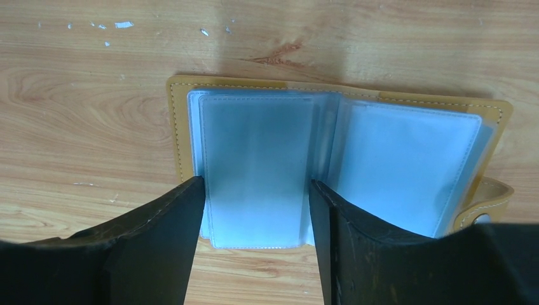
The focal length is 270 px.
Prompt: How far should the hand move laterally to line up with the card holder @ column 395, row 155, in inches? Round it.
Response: Right 3 in

